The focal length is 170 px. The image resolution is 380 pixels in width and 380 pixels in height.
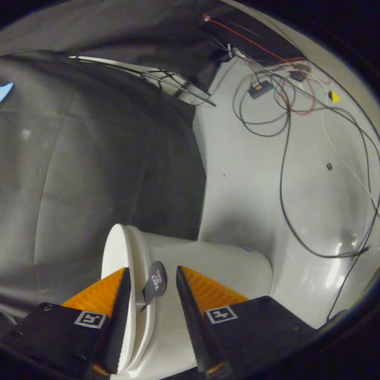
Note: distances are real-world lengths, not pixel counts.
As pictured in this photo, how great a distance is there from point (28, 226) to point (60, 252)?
147 mm

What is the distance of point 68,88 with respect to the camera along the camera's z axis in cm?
39.4

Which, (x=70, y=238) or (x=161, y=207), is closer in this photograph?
(x=70, y=238)

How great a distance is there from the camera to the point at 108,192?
475 millimetres

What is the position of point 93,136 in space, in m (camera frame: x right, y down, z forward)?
(-0.295, -0.201, 0.451)

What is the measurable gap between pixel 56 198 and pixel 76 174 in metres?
0.11

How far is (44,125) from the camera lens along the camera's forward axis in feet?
1.19

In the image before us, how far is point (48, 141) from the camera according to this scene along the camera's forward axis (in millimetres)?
378

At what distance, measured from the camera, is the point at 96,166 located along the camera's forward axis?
0.46m

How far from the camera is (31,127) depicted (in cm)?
33.9

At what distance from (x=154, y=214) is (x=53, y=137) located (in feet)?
1.50

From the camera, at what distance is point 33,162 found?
0.35 metres

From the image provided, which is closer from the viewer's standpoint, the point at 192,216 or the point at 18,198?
the point at 18,198

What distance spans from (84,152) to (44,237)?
1.121 ft

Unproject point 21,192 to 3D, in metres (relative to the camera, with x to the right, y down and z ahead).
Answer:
(-0.510, 0.006, 0.327)

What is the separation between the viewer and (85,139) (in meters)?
0.44
